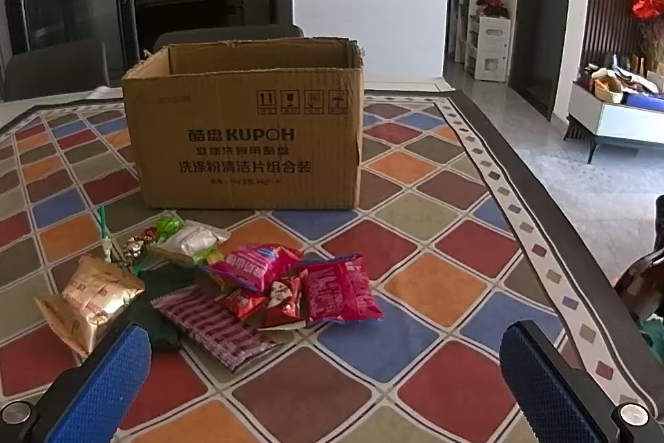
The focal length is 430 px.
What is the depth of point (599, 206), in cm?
178.8
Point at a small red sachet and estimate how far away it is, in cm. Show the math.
Location: (336, 288)
Endpoints: (306, 295), (368, 286)
Size in pixels = sqrt((368 - 306)**2 + (295 - 286)**2) = 63 px
Actual size ~ 4.8 cm
Depth = focal length * actual size / size in pixels = 430 * 4.8 / 63 = 32.8 cm
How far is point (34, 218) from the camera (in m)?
0.427
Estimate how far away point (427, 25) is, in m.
1.542
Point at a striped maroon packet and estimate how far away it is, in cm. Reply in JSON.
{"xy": [233, 341], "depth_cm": 27.6}
